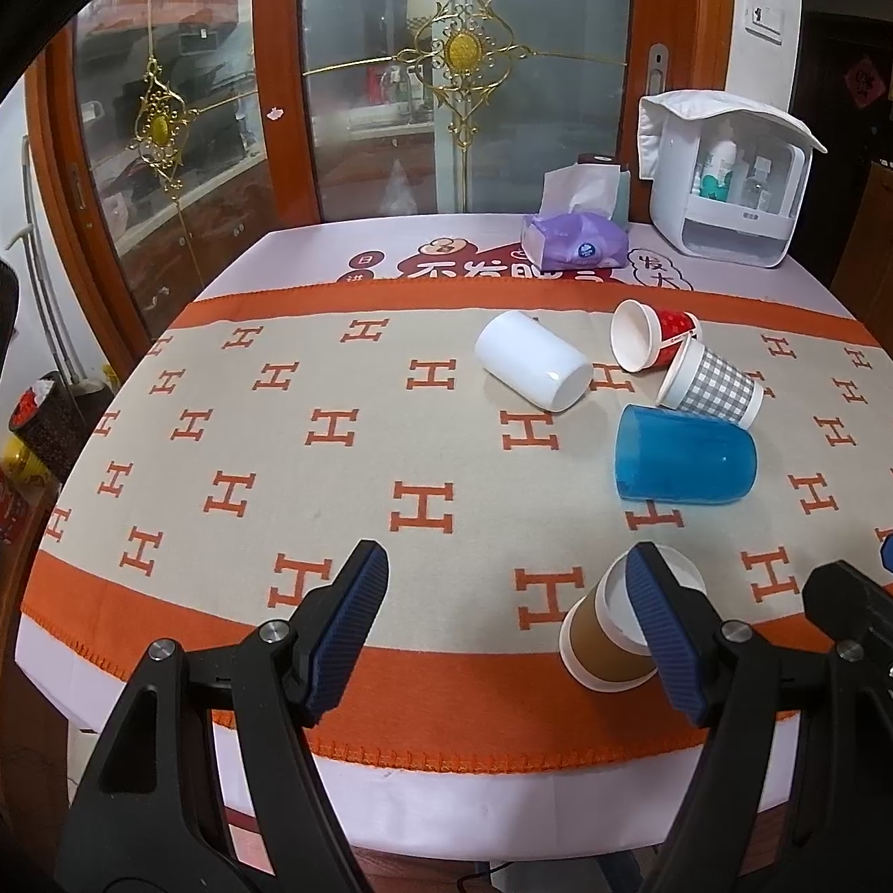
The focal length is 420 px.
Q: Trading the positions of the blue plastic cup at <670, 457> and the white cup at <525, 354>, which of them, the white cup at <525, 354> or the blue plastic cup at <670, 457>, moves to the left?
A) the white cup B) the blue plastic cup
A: B
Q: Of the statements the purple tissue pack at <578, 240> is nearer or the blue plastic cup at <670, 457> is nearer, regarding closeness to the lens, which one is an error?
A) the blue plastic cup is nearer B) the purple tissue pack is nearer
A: B
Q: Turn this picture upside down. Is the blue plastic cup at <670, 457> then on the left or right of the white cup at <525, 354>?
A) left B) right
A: A
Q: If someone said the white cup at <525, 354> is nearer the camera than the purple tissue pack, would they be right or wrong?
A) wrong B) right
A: B
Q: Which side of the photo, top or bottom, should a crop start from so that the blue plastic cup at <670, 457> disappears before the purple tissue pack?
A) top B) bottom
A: B
